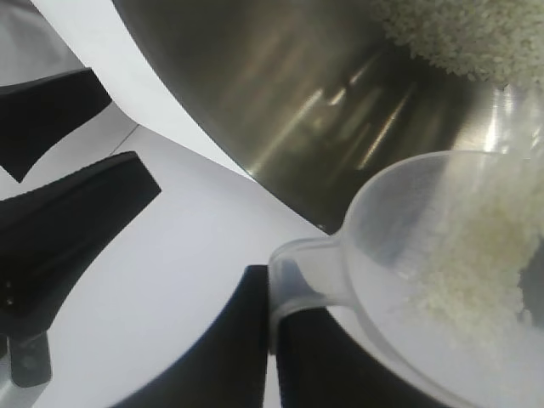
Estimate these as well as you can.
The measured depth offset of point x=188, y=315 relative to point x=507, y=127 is 0.37 m.
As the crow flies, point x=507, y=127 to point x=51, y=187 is 0.19 m.
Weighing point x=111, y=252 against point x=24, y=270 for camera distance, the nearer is point x=24, y=270.
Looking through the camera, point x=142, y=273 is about 0.61 m away.
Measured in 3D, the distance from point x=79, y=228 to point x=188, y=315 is 0.44 m.
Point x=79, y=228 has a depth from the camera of 0.15 m.
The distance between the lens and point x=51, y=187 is 0.14 m.
